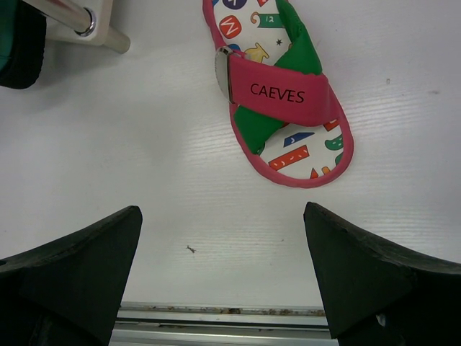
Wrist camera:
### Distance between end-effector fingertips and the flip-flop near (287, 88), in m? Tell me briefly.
About 0.128 meters from the flip-flop near (287, 88).

